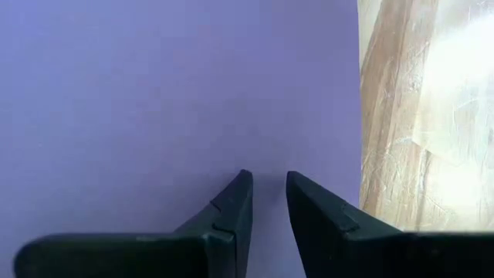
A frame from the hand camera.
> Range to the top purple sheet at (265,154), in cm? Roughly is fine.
Around 11 centimeters
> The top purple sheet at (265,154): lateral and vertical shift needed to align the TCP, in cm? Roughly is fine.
0 centimeters left; 1 centimeter up
